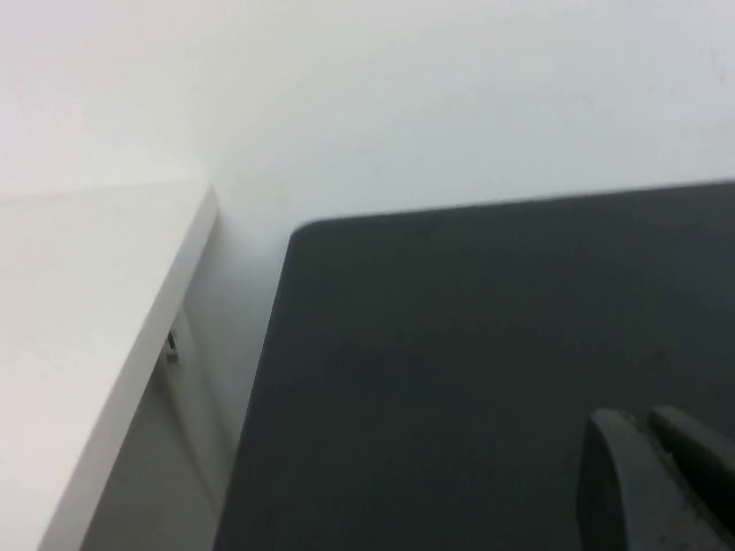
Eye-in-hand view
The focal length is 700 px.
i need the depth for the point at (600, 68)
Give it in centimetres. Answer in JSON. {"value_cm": 58.9}
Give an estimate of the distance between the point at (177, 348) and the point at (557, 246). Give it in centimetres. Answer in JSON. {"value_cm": 38.3}
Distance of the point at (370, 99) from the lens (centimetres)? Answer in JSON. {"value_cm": 59.7}
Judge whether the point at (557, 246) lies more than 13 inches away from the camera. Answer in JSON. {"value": true}
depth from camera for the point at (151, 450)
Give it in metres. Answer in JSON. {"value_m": 0.746}
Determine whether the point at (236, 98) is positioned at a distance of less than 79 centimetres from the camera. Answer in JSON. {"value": true}
